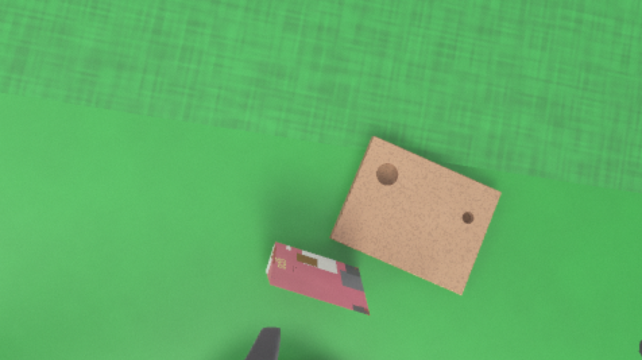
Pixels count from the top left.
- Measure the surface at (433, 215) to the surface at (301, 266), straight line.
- 9.9 cm.
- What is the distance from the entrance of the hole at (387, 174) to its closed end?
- 0.8 cm.
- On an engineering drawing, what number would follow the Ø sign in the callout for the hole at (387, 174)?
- 1.5 cm.
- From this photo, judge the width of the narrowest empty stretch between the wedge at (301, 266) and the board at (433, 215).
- 1.1 cm.
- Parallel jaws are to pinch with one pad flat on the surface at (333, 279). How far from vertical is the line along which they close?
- 75 deg.
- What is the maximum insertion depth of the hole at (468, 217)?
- 0.7 cm.
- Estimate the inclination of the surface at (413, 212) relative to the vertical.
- 90 deg.
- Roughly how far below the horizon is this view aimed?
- 83 deg.
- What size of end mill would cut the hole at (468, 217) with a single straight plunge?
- 0.8 cm.
